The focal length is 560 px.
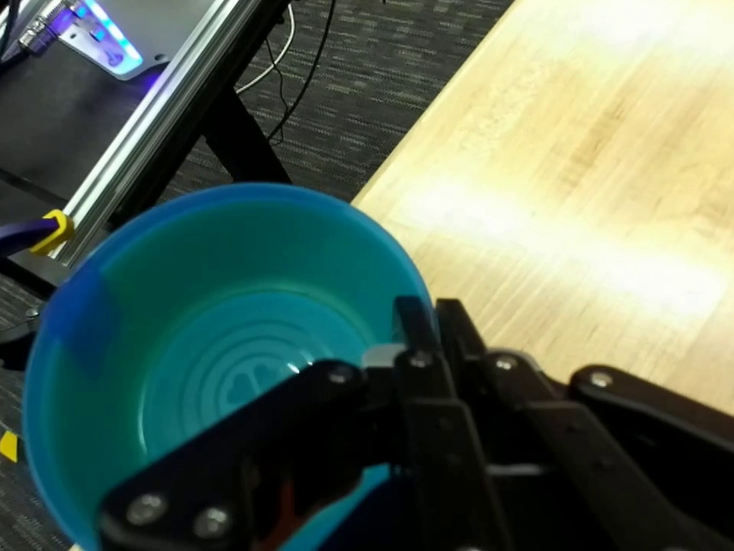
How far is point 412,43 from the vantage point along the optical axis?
5.285 feet

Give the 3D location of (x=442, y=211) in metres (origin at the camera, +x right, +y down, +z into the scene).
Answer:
(0.042, -0.036, 0.318)

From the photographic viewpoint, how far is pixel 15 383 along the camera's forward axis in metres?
1.438

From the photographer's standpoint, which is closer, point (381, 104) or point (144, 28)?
point (144, 28)

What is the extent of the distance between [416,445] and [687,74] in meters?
0.315

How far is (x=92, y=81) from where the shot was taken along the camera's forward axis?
0.557 m

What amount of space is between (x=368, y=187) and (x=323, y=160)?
1216mm

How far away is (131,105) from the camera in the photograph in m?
0.534

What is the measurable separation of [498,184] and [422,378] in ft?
0.720

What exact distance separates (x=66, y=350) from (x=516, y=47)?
0.304 m

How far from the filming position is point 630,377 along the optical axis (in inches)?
4.88

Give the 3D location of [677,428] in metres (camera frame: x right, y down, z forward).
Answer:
(0.057, 0.028, 0.107)

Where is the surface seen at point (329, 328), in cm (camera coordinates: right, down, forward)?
(-1.4, 2.0, 20.6)

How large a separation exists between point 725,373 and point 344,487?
21.7cm

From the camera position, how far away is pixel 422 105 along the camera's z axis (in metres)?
1.518

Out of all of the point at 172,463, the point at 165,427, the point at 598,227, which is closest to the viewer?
the point at 172,463

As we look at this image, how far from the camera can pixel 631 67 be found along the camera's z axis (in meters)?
0.329

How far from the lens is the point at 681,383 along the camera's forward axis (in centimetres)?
26.3

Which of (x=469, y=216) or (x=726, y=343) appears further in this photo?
(x=469, y=216)

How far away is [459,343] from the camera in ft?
0.464

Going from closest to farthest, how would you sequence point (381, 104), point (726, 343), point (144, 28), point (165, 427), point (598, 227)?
point (165, 427) < point (726, 343) < point (598, 227) < point (144, 28) < point (381, 104)

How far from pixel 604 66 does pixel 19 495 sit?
1537mm

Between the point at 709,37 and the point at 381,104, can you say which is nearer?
the point at 709,37
